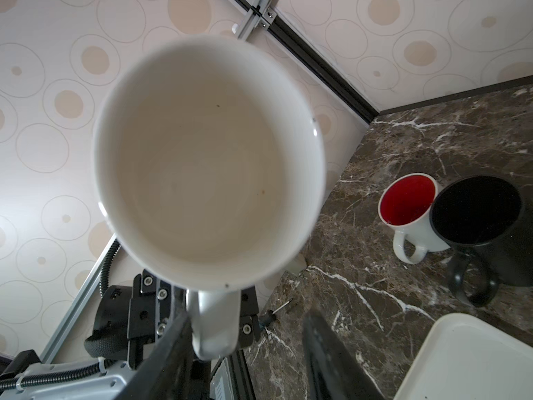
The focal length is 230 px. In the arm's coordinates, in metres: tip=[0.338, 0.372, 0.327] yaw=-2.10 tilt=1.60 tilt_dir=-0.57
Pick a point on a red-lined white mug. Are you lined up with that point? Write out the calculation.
Red-lined white mug: pixel (407, 204)
Spot straight below the gripper: (246, 323)
Offset right in the picture ≈ 0.088 m
Offset up in the picture ≈ 0.270 m
Picture right, in the arm's axes = (cos(yaw), sin(yaw)) = (cos(-2.10), sin(-2.10)) = (-0.505, -0.863)
Picture up, in the arm's axes = (-sin(yaw), cos(yaw)) = (0.863, -0.505)
Move = offset right × picture right + offset up × picture up = 0.088 × (-0.505, -0.863) + 0.270 × (0.863, -0.505) = (0.189, -0.212) m
Target = tip + move = (0.338, 0.372) + (0.189, -0.212) = (0.527, 0.160) m
Distance to move = √(0.189² + (-0.212)²) = 0.284 m
Lined up (within 0.02 m)? 0.284 ≥ 0.02, so no
